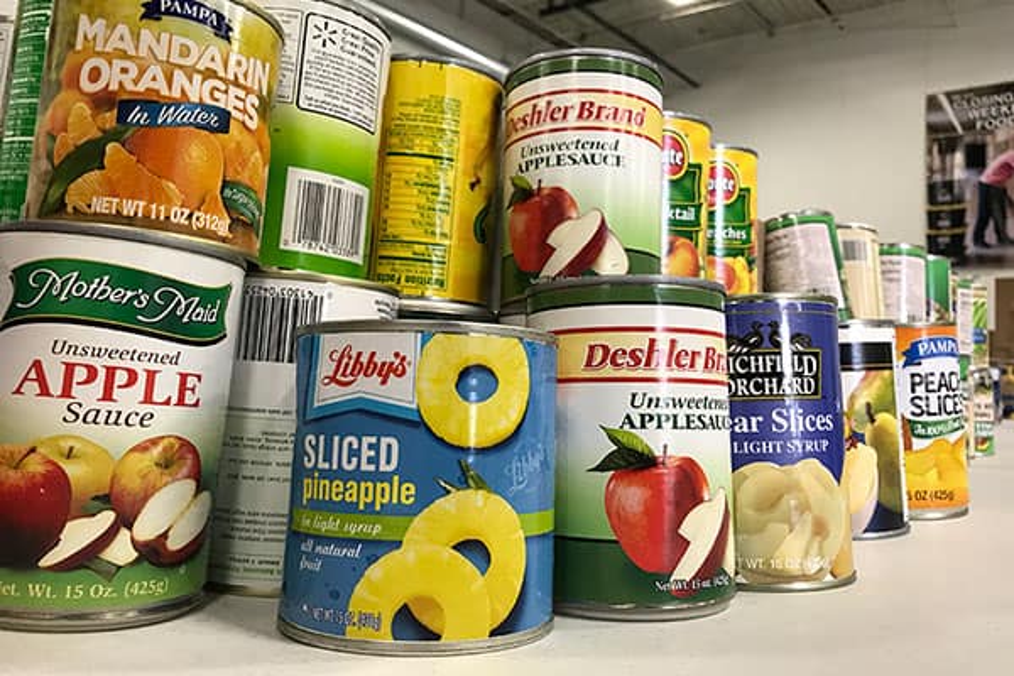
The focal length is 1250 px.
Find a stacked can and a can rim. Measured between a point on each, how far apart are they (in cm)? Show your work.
Stacked can: at (438, 185), depth ~ 55.4 cm
Can rim: at (425, 327), depth ~ 40.2 cm
Difference across the image ~ 6.5 cm
Depth difference = 55.4 - 40.2 = 15.2 cm
Straight-line distance = sqrt(difference across the image**2 + depth difference**2) = sqrt(6.5**2 + 15.2**2) = 16.5 cm
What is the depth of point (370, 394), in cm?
40.3
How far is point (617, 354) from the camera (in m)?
0.444
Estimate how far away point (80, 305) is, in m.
0.409
